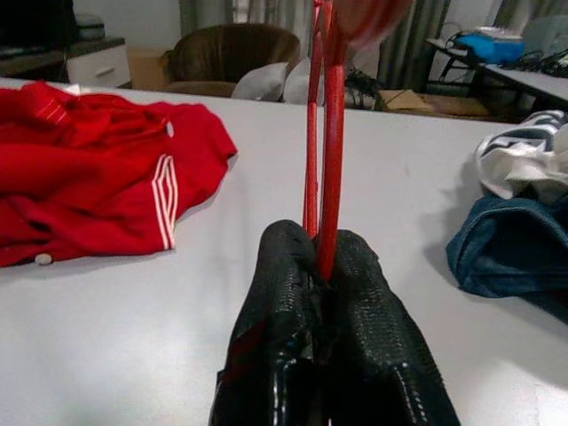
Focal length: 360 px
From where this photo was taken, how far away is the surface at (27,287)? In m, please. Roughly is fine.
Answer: I'd say 0.26 meters.
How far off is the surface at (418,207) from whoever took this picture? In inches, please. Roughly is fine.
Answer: Estimated at 16 inches.
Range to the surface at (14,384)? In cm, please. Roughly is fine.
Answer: 20 centimeters from the camera.
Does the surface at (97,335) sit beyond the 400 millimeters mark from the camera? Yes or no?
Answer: No
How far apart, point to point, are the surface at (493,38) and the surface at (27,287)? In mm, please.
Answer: Roughly 1575 millimeters in a straight line.
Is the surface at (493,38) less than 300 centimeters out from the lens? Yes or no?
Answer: Yes
